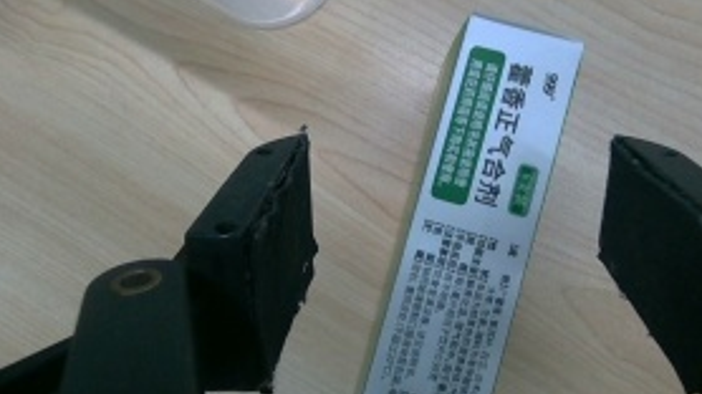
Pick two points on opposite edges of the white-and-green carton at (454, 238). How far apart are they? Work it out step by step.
Real size ~ 2.7 cm
Edges: (409, 226), (526, 257)
Apparent size = sqrt((526 - 409)**2 + (257 - 226)**2) = 121 px
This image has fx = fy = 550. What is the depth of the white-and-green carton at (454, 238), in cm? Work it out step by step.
Depth = focal length * real size / apparent size = 550 * 2.7 / 121 = 12.3 cm
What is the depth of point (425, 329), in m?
0.120
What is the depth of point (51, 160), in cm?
21.6
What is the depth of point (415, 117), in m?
0.218
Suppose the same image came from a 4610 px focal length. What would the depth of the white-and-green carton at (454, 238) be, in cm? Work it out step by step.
Depth = focal length * real size / apparent size = 4610 * 2.7 / 121 = 102.9 cm
